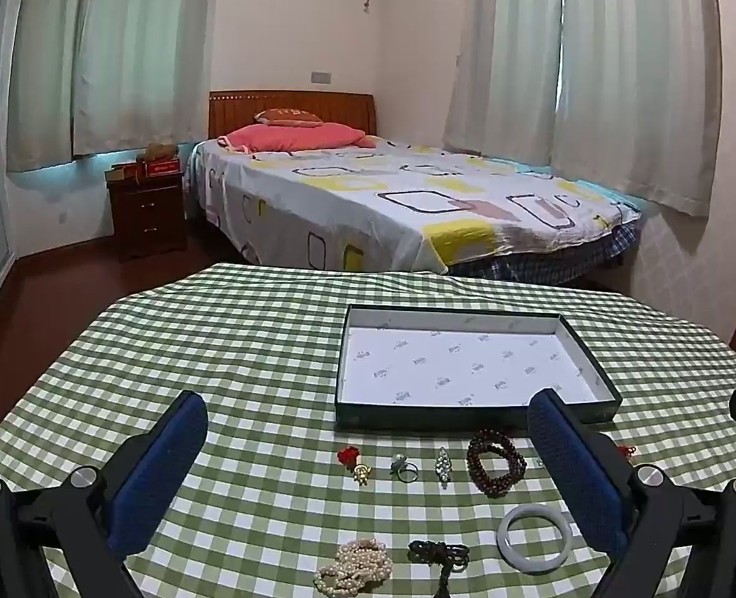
Roughly how far is pixel (255, 228) from pixel (284, 364) in the actual scene? A rough figure will do.
Answer: They're about 1.1m apart.
What's the camera depth reading for pixel (235, 243)? A rough figure will do.
Answer: It's 1.7m away.
Compare the depth of pixel (284, 364) and pixel (649, 150); which is closer to the camera?
Answer: That's pixel (284, 364).
Camera-to-pixel (561, 202) range? A rough figure will do.
Answer: Looks like 1.4m.
From where this photo was taken, how far away is pixel (255, 228)? A rough figure will do.
Answer: Around 1.5m.
